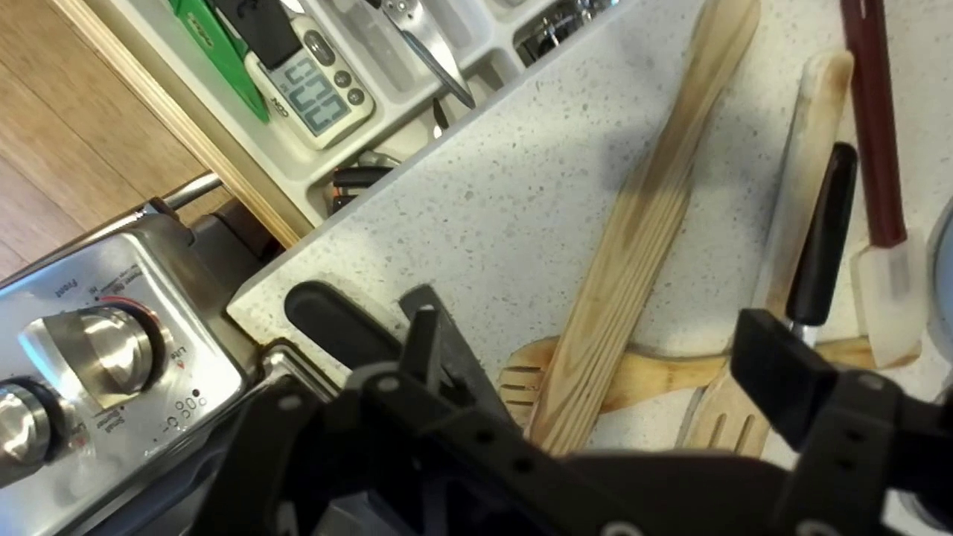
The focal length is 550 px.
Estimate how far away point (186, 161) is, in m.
1.110
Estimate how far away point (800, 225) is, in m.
0.328
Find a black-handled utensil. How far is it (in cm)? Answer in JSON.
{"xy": [823, 239], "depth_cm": 33.0}
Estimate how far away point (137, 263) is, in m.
0.283
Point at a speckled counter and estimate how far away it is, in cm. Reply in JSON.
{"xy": [491, 231], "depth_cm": 31.0}
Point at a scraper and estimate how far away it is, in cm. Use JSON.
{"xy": [881, 157], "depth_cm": 32.3}
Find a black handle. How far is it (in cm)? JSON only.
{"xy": [335, 319], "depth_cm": 29.5}
